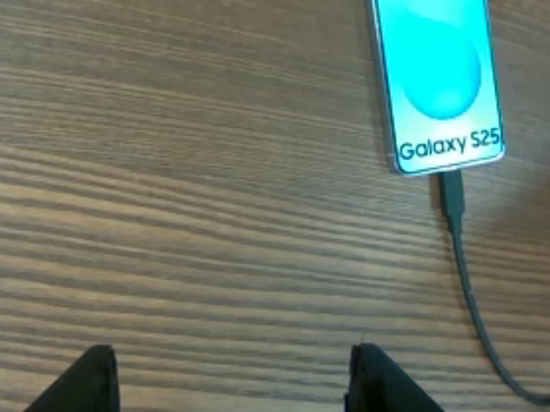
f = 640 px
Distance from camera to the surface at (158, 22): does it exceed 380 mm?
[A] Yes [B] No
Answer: [B] No
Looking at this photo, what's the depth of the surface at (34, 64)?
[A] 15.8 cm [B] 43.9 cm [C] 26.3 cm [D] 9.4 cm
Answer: [C] 26.3 cm
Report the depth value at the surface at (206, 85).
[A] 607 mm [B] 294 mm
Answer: [B] 294 mm
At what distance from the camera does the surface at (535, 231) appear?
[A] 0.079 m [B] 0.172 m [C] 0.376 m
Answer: [C] 0.376 m
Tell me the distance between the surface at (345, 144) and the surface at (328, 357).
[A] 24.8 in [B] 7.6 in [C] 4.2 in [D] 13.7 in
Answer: [C] 4.2 in
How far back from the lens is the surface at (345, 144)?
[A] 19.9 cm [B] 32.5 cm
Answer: [B] 32.5 cm
